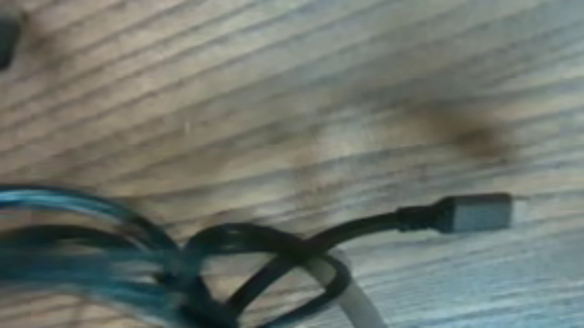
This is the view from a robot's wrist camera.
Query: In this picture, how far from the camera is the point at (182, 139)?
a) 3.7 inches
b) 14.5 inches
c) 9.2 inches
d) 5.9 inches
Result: c
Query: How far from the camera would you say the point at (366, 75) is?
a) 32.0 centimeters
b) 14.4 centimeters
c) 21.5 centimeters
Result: c
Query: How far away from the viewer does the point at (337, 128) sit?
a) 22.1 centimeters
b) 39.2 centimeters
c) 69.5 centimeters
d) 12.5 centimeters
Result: a
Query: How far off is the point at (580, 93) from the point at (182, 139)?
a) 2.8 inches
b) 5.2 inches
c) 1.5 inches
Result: b
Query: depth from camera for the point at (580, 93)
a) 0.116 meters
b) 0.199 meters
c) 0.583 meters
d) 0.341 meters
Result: b
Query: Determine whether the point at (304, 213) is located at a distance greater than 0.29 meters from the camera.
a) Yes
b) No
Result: b
